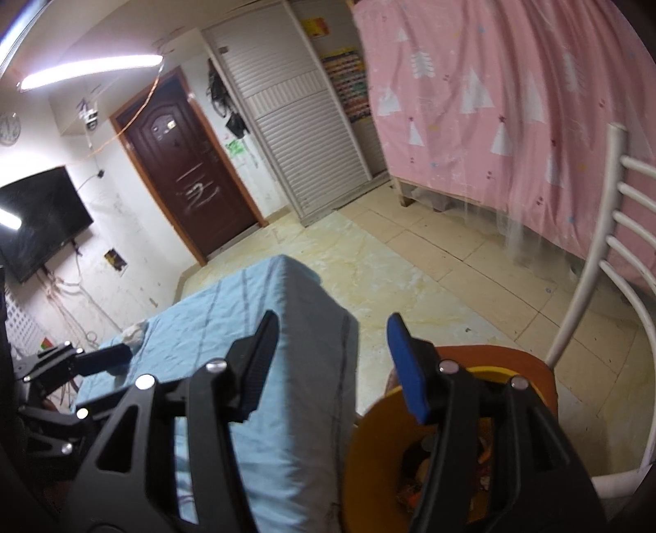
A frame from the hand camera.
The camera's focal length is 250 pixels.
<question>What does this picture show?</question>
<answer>A tilted view of a room shows black gripper fingers in front of a table with a light blue cover and an orange-yellow bin, with a dark brown door, a wall-mounted screen, a louvred panel and a pink curtain behind.</answer>
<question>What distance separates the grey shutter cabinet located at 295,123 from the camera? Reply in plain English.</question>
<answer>Roughly 5.9 feet.</answer>
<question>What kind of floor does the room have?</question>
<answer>The room has a shiny floor of beige and cream tiles.</answer>
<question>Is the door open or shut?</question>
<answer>The door is shut.</answer>
